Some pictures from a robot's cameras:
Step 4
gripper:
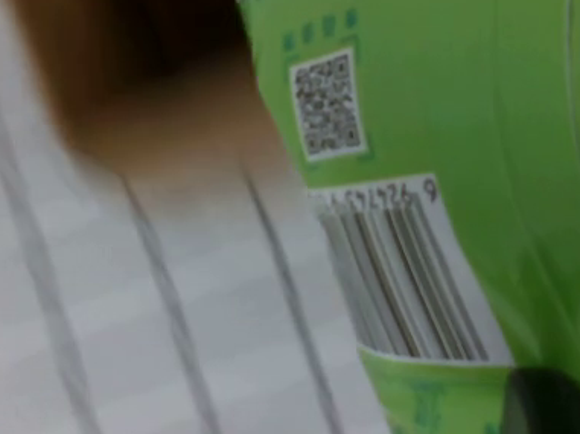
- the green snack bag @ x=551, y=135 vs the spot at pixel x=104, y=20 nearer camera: green snack bag @ x=551, y=135
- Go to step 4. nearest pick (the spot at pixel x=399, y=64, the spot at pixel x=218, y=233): spot at pixel x=399, y=64
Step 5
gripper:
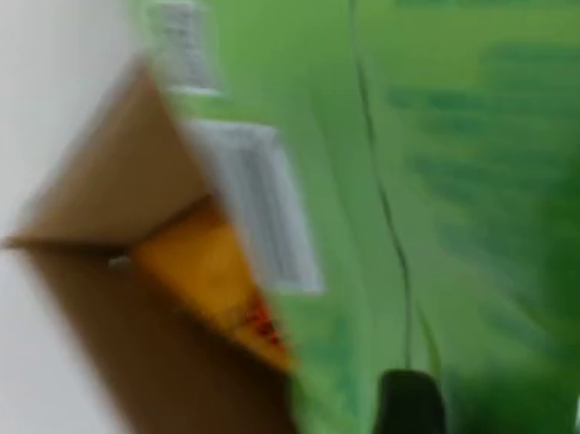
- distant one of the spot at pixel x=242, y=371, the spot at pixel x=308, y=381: spot at pixel x=242, y=371
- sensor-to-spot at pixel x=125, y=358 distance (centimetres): 23
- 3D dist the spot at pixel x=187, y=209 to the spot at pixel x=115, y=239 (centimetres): 2
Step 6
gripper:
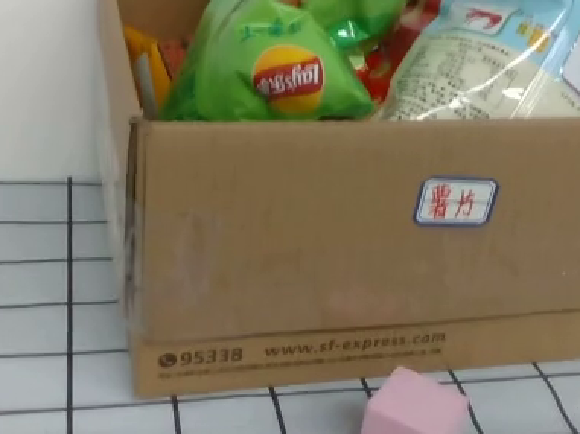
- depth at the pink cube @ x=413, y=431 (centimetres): 40
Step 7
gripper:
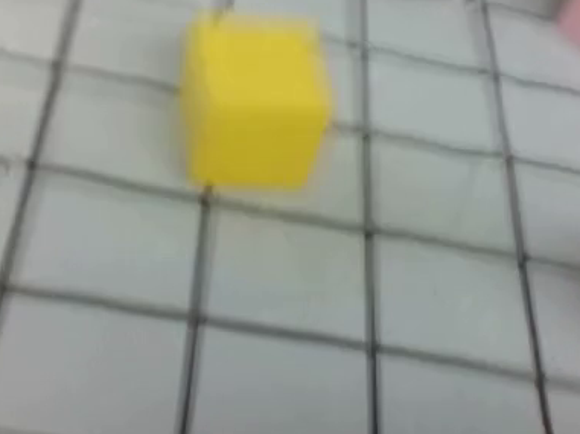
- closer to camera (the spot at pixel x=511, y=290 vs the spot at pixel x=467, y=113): spot at pixel x=511, y=290
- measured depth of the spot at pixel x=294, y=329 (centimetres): 24
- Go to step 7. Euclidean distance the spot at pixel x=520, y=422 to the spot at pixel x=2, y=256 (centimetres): 14
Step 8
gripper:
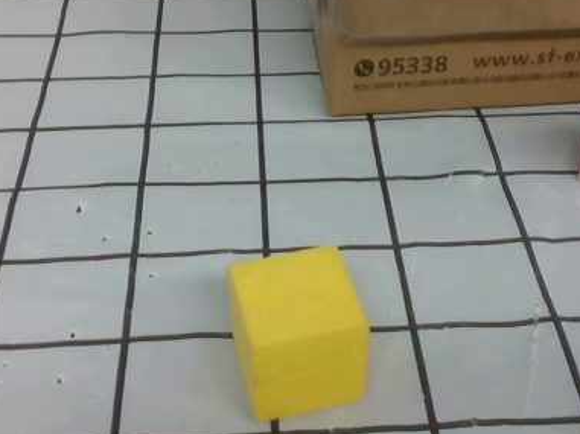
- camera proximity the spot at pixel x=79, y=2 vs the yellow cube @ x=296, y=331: yellow cube @ x=296, y=331
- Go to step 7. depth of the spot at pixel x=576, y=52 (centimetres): 35
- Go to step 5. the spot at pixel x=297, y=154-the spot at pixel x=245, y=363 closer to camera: spot at pixel x=297, y=154
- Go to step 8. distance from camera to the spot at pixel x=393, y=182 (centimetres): 37
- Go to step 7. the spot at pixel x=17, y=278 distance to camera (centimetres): 23
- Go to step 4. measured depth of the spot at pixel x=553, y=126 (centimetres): 10
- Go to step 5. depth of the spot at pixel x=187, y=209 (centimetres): 27
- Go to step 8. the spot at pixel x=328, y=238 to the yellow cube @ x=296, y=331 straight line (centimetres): 9
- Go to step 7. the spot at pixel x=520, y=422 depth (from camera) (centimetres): 24
